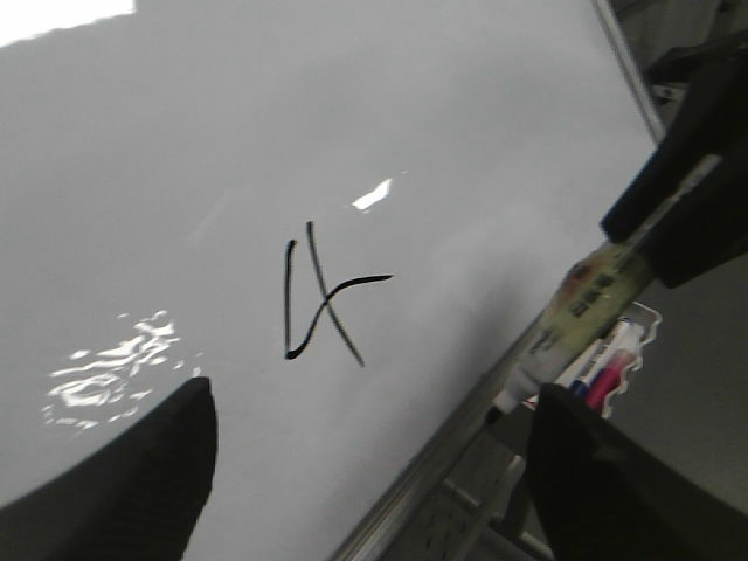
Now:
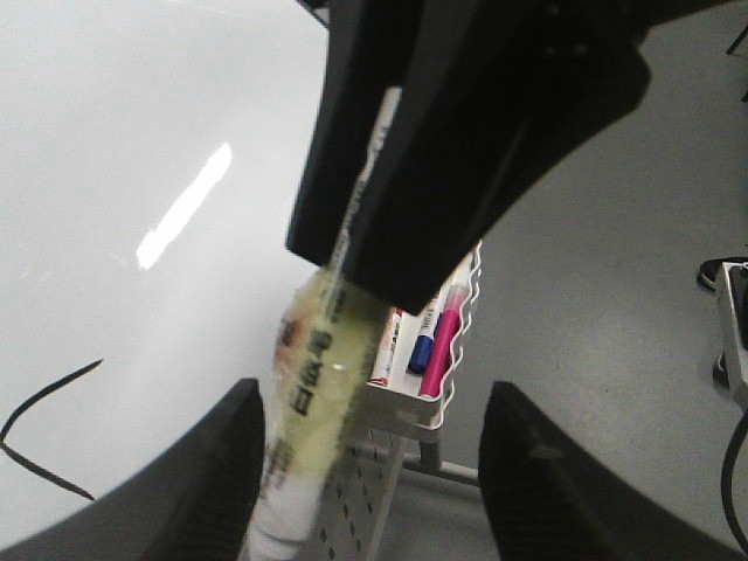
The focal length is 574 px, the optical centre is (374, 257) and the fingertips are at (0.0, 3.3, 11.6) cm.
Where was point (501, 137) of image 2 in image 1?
out of view
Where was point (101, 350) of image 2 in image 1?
[398, 269]
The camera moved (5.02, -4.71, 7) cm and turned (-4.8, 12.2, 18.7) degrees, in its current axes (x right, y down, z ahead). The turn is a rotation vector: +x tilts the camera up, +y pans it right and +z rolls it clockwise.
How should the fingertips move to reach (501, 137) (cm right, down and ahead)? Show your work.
In image 1: out of view, so can't triangulate
Depth: about 12.0 cm
Right of the camera = (x - centre x) * depth / focal length = (501 - 374) * 12.0 / 574 = 2.7 cm
Down from the camera = (y - centre y) * depth / focal length = (137 - 257) * 12.0 / 574 = -2.5 cm
From the fingertips = (right, down, depth) - fingertips = (2.7, -2.5, 12.0) - (0.0, 3.3, 11.6) = (2.7, -5.8, 0.4) cm
Between the fingers? no
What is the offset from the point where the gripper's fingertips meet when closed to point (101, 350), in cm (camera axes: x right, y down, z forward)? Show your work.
In image 1: (398, 269)
Lens distortion: small
Without the rotation = (398, 269) rotated by (4.8, -12.2, -18.7) degrees = (272, 233)
Parallax in x = 272 - 101 = 171 px
Pixels from centre = 272 - 374 = -102 px
Depth = (focal length * move right - pixels from centre * move ahead) / parallax = (574 * 5.02 - (-102) * 7) / 171 = (2881.48 - (-714)) / 171 = 3595.48 / 171 = 21.0 cm
Right of the camera = (x - centre x) * depth / focal length = (101 - 374) * 21.0 / 574 = -10.0 cm
Down from the camera = (y - centre y) * depth / focal length = (350 - 257) * 21.0 / 574 = 3.4 cm
From the fingertips = (right, down, depth) - fingertips = (-10.0, 3.4, 21.0) - (0.0, 3.3, 11.6) = (-10.0, 0.1, 9.4) cm
Between the fingers? no
